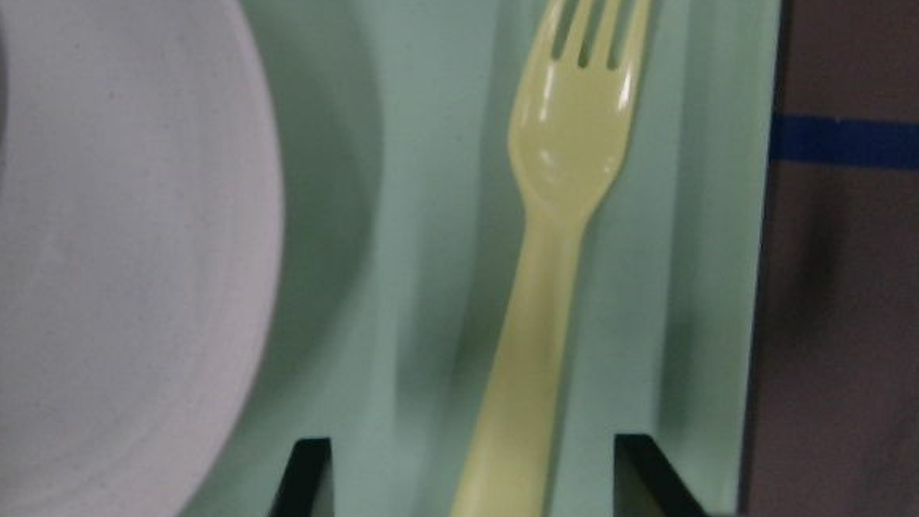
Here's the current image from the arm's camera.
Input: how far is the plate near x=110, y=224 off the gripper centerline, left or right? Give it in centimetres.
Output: left 8.6 centimeters
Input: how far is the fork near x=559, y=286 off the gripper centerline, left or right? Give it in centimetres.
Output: right 2.0 centimeters
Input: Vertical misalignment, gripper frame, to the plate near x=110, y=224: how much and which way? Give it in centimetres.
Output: up 5.2 centimeters
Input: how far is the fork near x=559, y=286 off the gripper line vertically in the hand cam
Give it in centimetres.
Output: up 3.9 centimeters
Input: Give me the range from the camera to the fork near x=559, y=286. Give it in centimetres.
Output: 16.6 centimeters
